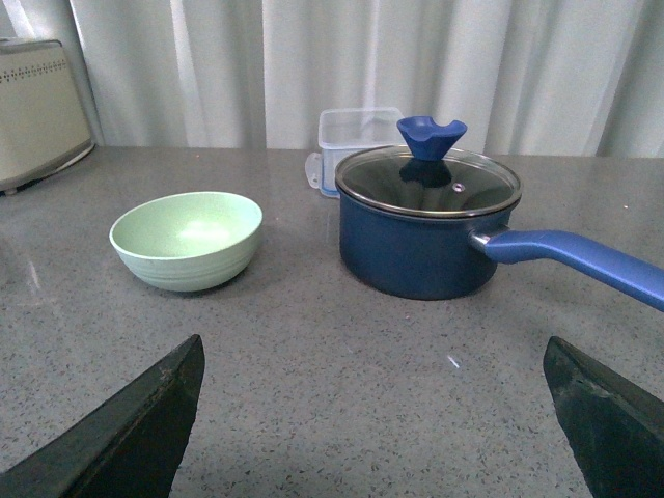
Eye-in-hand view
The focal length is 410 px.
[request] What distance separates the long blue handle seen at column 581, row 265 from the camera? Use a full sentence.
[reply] Relative to the camera, the long blue handle seen at column 581, row 265 sits at a depth of 25.7 cm.
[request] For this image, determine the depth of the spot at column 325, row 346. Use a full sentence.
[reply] The z-distance from the camera to the spot at column 325, row 346 is 32.0 cm.
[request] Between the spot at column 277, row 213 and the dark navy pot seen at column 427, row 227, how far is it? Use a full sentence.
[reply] The vector from the dark navy pot seen at column 427, row 227 to the spot at column 277, row 213 has a length of 25.1 cm.
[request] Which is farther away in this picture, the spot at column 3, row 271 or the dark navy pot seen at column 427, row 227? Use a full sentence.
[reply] Between the spot at column 3, row 271 and the dark navy pot seen at column 427, row 227, the one lying at greater depth is the spot at column 3, row 271.
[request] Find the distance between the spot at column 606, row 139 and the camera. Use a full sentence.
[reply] In this image, the depth of the spot at column 606, row 139 is roughly 75.1 cm.
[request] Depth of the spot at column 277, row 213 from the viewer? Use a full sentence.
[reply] The distance between the lens and the spot at column 277, row 213 is 52.7 cm.
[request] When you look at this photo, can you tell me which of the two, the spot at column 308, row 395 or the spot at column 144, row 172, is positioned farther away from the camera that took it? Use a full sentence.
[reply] Comparing the spot at column 144, row 172 and the spot at column 308, row 395, the more distant object is the spot at column 144, row 172.
